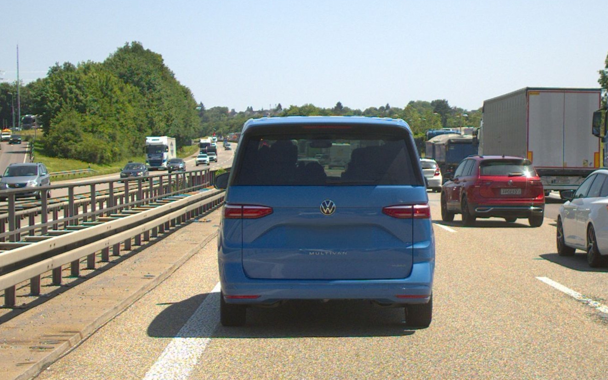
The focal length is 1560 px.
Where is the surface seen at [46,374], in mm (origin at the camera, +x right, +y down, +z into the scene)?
(-1744, 1242, 10590)

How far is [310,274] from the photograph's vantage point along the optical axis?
12.8m

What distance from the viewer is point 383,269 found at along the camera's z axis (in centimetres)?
1281

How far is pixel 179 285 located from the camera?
18394 mm

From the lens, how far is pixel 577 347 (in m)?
12.4

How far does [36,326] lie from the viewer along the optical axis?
13085 mm

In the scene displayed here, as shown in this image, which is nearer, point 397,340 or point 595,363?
point 595,363

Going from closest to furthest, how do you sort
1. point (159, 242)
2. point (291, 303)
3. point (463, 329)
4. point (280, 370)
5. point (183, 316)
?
point (280, 370), point (291, 303), point (463, 329), point (183, 316), point (159, 242)

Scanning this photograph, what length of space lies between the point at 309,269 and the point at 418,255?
903 mm

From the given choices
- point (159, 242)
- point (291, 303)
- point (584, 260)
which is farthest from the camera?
point (159, 242)

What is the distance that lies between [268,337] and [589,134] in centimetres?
4138

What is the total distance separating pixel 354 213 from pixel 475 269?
27.5 ft

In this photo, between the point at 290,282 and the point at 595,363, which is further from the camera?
the point at 290,282

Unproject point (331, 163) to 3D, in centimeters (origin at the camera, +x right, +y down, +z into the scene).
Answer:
(22, -22, 1278)

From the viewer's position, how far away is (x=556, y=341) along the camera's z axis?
12.7 metres

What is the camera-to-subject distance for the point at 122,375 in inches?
425

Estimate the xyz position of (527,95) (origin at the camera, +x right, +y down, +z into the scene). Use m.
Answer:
(8.05, -3.38, 55.89)

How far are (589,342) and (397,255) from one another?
172 centimetres

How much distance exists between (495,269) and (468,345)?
8.63m

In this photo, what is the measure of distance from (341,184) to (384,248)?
0.63 meters

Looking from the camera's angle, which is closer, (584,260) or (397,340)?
(397,340)

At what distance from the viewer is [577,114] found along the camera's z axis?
5309 centimetres

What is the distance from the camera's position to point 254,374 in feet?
35.6
